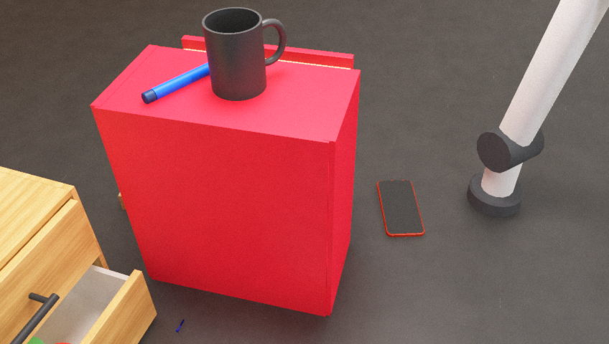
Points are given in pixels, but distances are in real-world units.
The vector from pixel x=136, y=118 to pixel x=292, y=342 has a length of 41 centimeters.
The vector from the marker @ x=175, y=84 to the phone @ x=400, y=208 has a length of 51 centimeters.
The vector from pixel x=284, y=294 to the mug @ x=239, y=51 has a length of 39 centimeters.
The vector from pixel x=75, y=302 to pixel x=230, y=286 has a length of 25 centimeters.
The vector from pixel x=583, y=74 to pixel x=61, y=327 has a length of 132 centimeters.
Looking at the marker @ x=175, y=84 and pixel x=284, y=294, what sits nearer the lens is the marker @ x=175, y=84.
